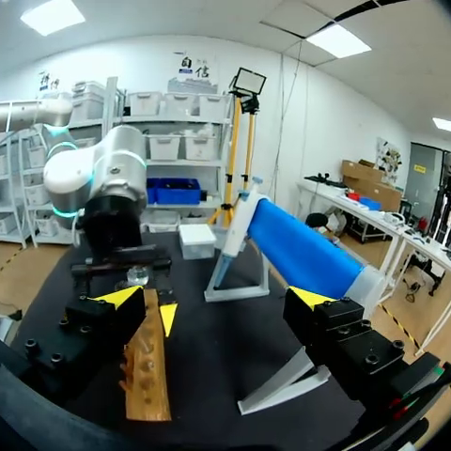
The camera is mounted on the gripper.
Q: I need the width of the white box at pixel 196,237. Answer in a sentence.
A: The breadth of the white box at pixel 196,237 is about 10.8 centimeters.
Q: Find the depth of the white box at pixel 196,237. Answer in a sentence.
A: The white box at pixel 196,237 has a depth from the camera of 62.9 centimeters.
